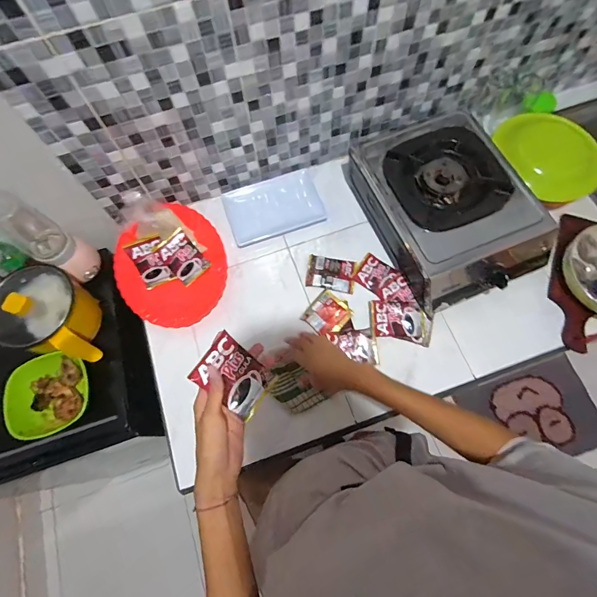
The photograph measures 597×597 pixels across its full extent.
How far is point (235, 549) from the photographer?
1.312 feet

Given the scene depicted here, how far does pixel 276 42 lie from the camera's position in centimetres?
57.4

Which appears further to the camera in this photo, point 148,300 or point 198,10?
point 148,300

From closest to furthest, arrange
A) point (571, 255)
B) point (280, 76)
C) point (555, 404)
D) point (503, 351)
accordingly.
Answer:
point (280, 76), point (571, 255), point (503, 351), point (555, 404)

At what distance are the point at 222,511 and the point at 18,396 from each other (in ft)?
1.750

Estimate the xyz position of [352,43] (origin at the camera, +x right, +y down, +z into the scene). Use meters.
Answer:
(0.094, -0.442, 0.618)

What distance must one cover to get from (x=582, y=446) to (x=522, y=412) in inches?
9.24

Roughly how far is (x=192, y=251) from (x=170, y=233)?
0.181ft

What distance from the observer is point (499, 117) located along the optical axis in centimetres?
83.7

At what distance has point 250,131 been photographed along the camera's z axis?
71.1 cm

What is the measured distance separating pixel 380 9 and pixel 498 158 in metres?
0.352

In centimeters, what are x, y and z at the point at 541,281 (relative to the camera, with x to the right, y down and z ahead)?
(49.9, -3.6, 73.1)

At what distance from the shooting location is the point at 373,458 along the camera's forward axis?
0.497m

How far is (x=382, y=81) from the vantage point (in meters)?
0.708

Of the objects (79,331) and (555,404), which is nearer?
(79,331)

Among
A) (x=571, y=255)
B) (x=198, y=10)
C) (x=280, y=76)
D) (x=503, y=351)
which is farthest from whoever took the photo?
(x=503, y=351)

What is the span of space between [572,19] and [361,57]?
464 millimetres

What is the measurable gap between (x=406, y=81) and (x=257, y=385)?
67.6cm

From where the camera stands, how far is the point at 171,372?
0.695 meters

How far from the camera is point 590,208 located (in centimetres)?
79.4

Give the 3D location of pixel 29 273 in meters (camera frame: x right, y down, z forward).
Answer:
(-0.508, -0.048, 0.671)

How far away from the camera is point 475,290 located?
68.0 centimetres

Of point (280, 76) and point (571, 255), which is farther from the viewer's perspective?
point (571, 255)
